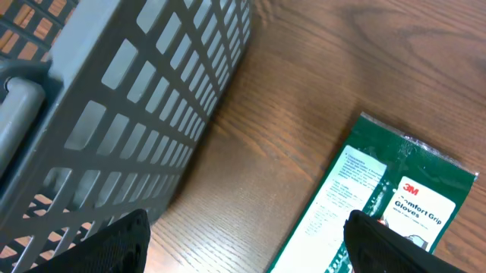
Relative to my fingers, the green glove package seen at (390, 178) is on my right.
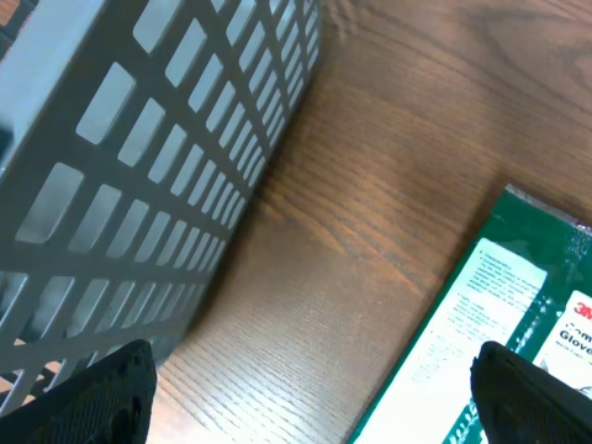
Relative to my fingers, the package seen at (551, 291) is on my right.
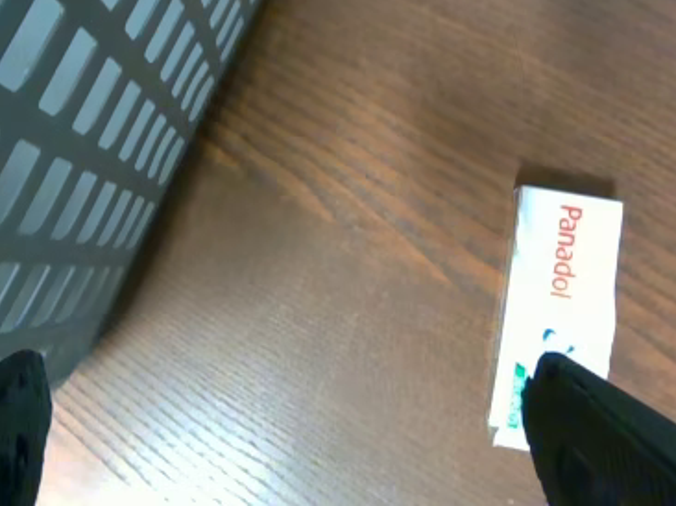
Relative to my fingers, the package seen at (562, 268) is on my right.
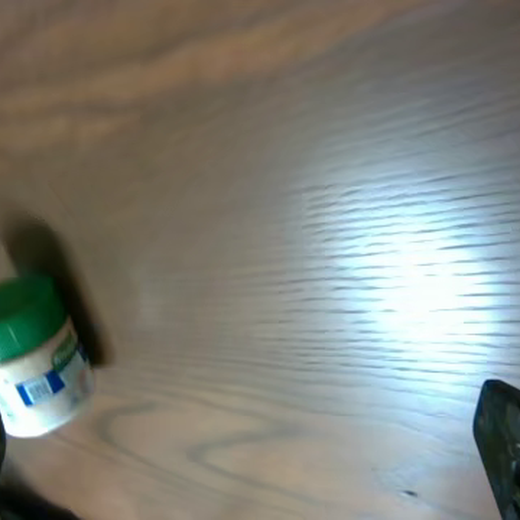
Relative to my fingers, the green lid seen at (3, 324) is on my left.
